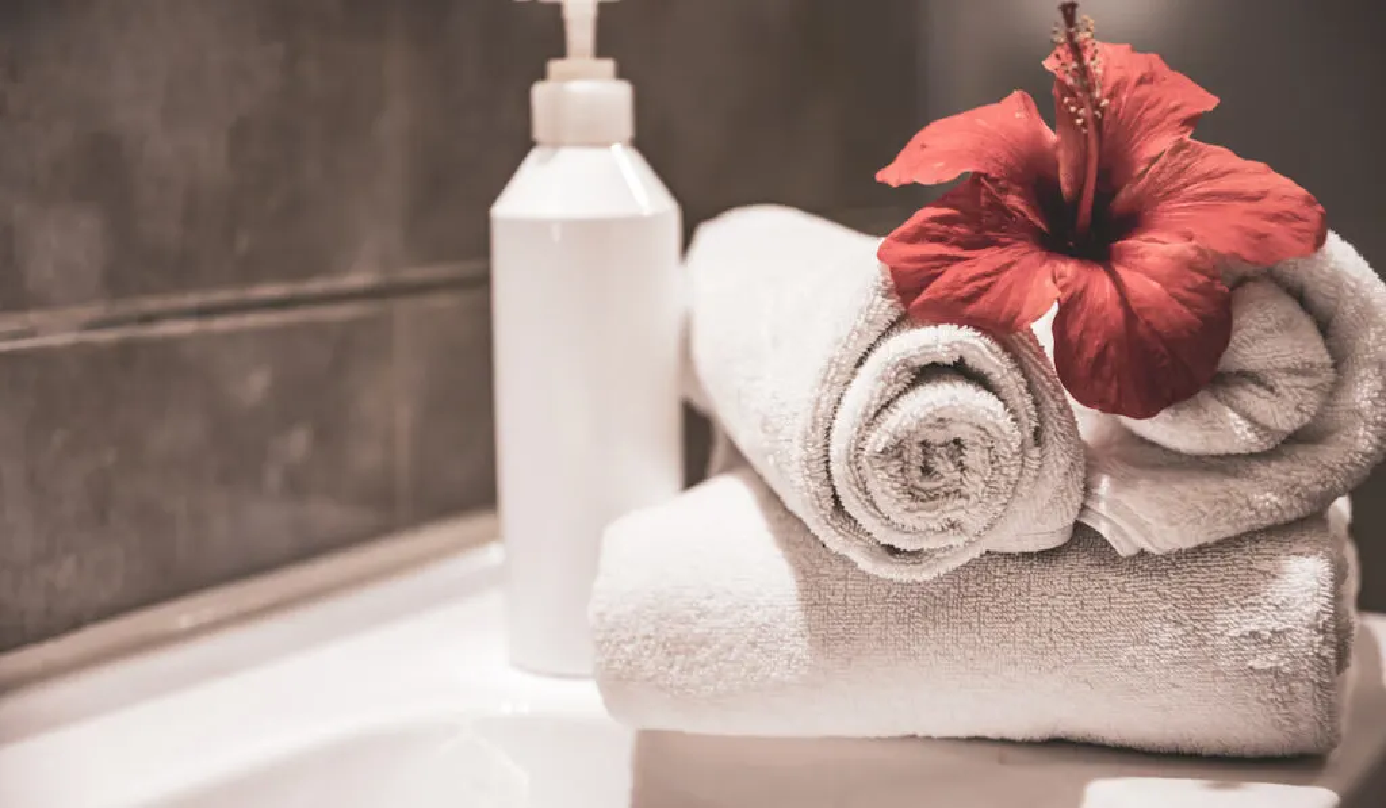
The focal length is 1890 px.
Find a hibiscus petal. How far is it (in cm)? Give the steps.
Position in the image: (1222, 205)
Opposite edges: (1126, 187), (1325, 229)
Size in the image = sqrt((1325 - 1126)^2 + (229 - 187)^2) = 203 px
Physical size: about 6.3 cm
Depth = focal length * physical size / size in the image = 1890 * 6.3 / 203 = 58.7 cm
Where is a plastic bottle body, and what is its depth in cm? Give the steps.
Position in the image: (578, 379)
Opposite edges: (558, 674), (598, 150)
Size in the image = sqrt((598 - 558)^2 + (674 - 150)^2) = 526 px
Physical size: about 20.2 cm
Depth = focal length * physical size / size in the image = 1890 * 20.2 / 526 = 72.6 cm
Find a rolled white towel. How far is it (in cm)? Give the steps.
Position in the image: (968, 635)
Opposite edges: (590, 613), (1344, 651)
Size in the image = sqrt((1344 - 590)^2 + (651 - 613)^2) = 755 px
Physical size: about 24.5 cm
Depth = focal length * physical size / size in the image = 1890 * 24.5 / 755 = 61.3 cm
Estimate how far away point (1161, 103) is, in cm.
60.7
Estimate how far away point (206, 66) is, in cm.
74.3
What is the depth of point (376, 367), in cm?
83.8
